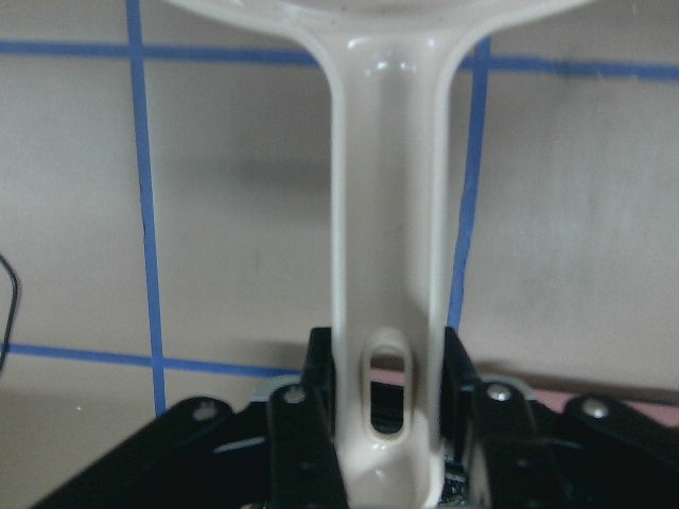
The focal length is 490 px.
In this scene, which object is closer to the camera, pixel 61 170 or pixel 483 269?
pixel 483 269

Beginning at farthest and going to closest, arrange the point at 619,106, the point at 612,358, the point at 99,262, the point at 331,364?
the point at 99,262, the point at 612,358, the point at 619,106, the point at 331,364

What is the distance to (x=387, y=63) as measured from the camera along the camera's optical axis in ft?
0.505

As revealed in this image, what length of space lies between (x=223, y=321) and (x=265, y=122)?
16.6 centimetres

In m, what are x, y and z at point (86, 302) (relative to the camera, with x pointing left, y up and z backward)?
(0.222, -0.043, -0.422)

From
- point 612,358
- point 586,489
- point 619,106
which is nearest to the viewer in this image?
point 586,489

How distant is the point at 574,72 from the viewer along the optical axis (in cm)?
34.1

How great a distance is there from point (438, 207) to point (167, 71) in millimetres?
305

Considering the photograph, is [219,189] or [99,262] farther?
[99,262]

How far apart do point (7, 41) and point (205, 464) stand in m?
0.416

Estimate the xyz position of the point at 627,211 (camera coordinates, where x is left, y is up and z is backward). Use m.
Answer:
(-0.204, 0.030, -0.353)

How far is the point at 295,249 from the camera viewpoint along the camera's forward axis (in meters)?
0.386

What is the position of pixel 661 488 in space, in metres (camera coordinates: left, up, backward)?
(-0.058, -0.043, -0.088)

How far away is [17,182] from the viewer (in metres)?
0.405

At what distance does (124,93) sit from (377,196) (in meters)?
0.306

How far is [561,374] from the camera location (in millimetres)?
385

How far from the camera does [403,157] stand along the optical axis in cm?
15.7

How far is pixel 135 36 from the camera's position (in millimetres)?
369

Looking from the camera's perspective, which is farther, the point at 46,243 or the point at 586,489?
the point at 46,243

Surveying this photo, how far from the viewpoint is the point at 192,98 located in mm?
379

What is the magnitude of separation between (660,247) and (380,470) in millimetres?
303

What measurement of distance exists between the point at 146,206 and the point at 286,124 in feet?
0.435

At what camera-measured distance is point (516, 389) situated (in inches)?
4.39
